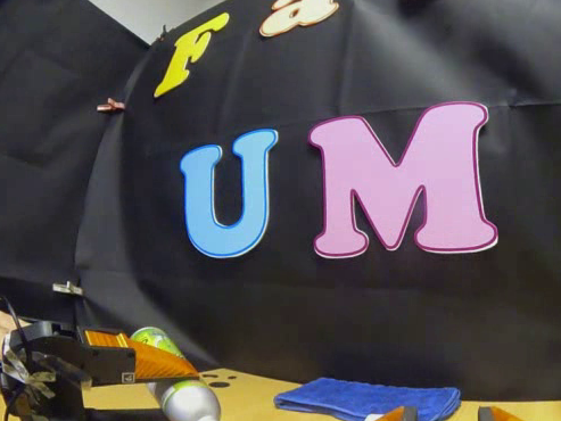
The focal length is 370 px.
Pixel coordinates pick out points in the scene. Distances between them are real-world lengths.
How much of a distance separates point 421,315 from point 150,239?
2.975 feet

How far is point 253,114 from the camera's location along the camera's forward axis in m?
0.991

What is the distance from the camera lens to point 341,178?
2.582 feet

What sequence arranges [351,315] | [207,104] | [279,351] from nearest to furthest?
[351,315], [279,351], [207,104]

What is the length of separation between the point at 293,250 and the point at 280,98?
45.0 cm

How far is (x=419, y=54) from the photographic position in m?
0.741

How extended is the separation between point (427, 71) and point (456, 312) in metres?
0.595

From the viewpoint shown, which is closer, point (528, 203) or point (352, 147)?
point (528, 203)

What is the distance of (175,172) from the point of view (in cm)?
114.4

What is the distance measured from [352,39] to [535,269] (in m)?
0.779

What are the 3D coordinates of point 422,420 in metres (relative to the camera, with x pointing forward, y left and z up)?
(0.499, -0.209, -0.411)

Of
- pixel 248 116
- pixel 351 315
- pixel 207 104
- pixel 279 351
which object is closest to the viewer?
pixel 351 315

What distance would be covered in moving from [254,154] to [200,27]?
90.2 centimetres

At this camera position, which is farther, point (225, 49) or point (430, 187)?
point (225, 49)

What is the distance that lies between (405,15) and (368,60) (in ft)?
0.615

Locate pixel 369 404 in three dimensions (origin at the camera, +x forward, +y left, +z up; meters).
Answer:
(0.631, -0.145, -0.441)

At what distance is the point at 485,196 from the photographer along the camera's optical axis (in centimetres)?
59.2

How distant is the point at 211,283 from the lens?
99.9 centimetres

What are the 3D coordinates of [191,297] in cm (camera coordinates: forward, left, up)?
(105.2, 28.2, -27.1)

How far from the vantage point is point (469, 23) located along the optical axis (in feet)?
2.213

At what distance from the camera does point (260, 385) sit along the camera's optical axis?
901 mm

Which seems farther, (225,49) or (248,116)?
(225,49)

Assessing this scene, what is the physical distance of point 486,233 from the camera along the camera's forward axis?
1.913ft
